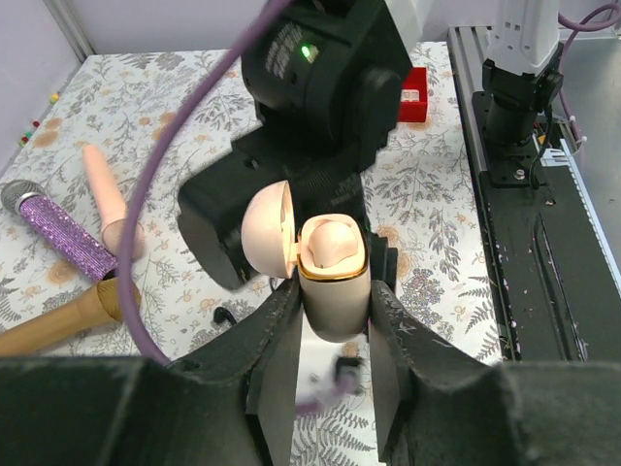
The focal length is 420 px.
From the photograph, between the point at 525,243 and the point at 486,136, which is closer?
the point at 525,243

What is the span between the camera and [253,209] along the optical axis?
124mm

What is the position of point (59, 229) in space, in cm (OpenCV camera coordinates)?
(-30.9, -0.4, 53.6)

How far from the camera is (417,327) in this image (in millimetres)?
89

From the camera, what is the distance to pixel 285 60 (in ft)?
0.71

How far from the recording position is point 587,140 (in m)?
0.56

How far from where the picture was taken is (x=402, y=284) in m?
0.47

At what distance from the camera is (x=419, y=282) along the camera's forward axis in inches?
18.51

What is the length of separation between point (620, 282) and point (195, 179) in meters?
0.46

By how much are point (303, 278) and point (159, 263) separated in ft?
1.47

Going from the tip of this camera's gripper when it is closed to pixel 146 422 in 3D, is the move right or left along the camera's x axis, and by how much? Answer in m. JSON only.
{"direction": "left", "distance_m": 0.021}

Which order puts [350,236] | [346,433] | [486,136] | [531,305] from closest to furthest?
[350,236] → [346,433] → [531,305] → [486,136]

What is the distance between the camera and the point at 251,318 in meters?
0.10

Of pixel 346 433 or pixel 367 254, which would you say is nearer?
pixel 367 254

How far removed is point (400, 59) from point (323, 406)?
0.32m

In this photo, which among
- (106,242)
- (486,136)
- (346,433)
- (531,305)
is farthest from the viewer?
(486,136)

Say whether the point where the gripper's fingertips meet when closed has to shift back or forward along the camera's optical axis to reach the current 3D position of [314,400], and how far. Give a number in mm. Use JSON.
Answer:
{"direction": "back", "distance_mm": 84}

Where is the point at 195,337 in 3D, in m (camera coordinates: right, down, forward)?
(-0.125, 0.115, 0.465)

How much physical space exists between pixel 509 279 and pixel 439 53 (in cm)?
46.6

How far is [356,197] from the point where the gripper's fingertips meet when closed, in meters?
0.14

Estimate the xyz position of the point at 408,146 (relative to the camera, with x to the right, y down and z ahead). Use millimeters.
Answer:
(144, -127, 604)

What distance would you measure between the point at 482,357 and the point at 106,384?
0.44 meters

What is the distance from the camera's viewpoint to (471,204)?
0.53 metres

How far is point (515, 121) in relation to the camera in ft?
1.75

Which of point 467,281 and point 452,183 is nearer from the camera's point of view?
point 467,281

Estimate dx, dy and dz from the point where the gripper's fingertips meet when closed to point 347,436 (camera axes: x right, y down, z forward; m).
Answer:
(0.026, 0.166, 0.229)

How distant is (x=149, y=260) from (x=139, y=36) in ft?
1.80
